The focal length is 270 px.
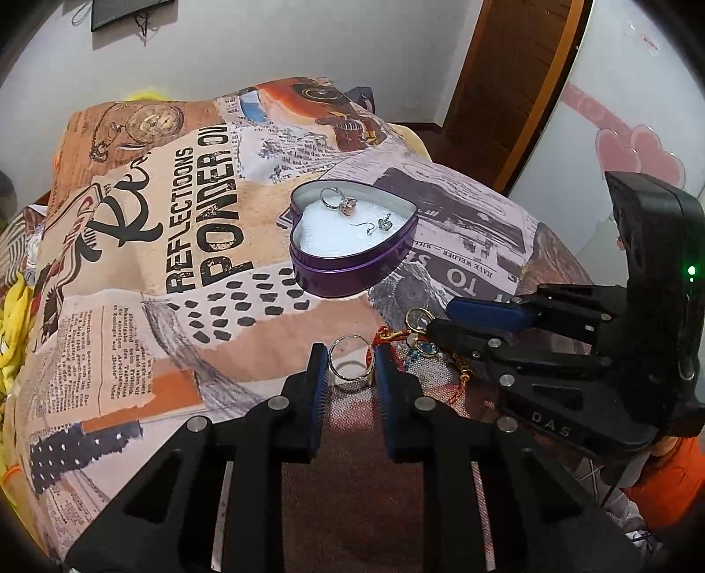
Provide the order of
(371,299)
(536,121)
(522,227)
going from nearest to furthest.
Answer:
(371,299)
(522,227)
(536,121)

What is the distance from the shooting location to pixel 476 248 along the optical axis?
22.0cm

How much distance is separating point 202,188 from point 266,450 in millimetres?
260

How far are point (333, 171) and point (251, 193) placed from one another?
0.096 meters

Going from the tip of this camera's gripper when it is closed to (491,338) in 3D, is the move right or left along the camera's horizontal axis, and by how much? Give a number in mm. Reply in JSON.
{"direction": "right", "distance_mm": 73}

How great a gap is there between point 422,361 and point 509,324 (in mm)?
58

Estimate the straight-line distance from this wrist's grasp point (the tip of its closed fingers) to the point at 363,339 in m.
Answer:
0.036

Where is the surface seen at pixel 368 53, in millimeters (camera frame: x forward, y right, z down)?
(1182, 88, -1377)

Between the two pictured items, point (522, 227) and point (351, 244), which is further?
point (522, 227)

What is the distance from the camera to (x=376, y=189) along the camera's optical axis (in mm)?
216

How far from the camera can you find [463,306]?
0.161 meters

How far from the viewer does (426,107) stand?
177.1 centimetres

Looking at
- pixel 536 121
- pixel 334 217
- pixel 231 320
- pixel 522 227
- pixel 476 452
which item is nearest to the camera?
pixel 476 452

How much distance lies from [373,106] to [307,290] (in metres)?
1.459

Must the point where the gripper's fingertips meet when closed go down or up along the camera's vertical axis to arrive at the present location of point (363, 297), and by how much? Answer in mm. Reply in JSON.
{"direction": "up", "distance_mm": 26}

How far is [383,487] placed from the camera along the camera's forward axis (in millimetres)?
104

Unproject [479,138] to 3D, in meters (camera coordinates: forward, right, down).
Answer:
(1.662, 0.942, -1.093)

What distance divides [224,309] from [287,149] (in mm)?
221

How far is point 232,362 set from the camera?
139mm

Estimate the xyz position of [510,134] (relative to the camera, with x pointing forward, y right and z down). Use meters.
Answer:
(1.423, 1.078, -1.029)

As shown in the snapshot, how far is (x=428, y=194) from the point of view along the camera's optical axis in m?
0.272

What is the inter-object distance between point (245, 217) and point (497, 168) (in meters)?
1.978

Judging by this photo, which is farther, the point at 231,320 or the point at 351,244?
the point at 351,244

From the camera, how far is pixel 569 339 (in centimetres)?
16.9

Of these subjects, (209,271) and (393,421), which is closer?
(393,421)

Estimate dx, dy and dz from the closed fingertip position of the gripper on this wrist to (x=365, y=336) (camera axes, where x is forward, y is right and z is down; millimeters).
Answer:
(37, 7, -2)

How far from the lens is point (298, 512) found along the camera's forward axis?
0.085m
